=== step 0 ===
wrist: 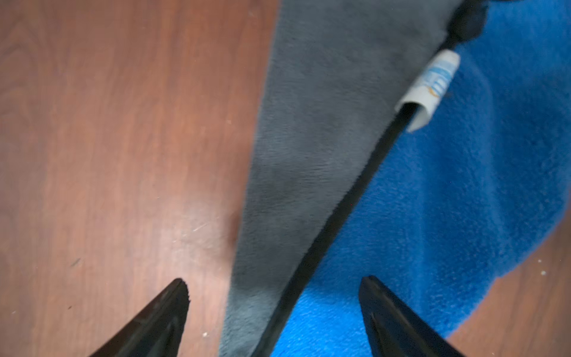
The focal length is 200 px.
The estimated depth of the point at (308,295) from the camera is 121 millimetres.
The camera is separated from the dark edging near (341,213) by 118 millimetres.
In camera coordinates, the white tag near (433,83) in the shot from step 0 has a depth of 98 millimetres.
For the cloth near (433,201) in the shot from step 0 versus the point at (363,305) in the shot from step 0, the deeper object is the cloth near (433,201) in the shot from step 0.
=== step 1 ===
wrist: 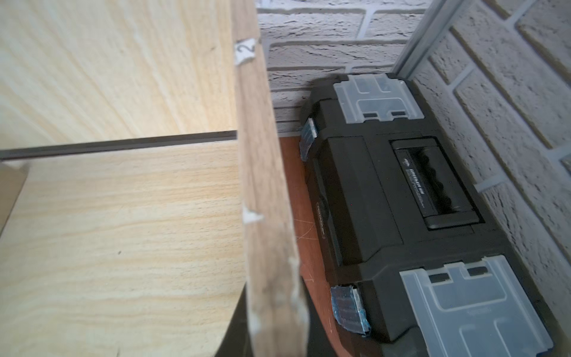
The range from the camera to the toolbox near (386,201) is 255 millimetres.
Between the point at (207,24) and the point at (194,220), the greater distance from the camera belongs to the point at (194,220).
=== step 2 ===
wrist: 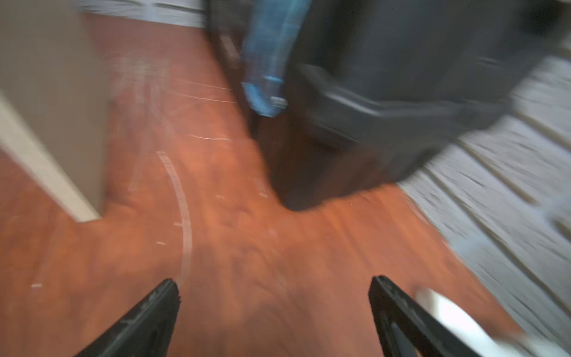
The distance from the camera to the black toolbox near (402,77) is 105 millimetres.
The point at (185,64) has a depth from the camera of 288 millimetres.
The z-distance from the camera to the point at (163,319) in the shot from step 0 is 74 millimetres.
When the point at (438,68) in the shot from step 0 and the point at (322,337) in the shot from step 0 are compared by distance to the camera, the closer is the point at (438,68) in the shot from step 0.
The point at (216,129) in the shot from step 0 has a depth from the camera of 123 millimetres.
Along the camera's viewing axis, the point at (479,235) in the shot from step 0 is 111 millimetres out.
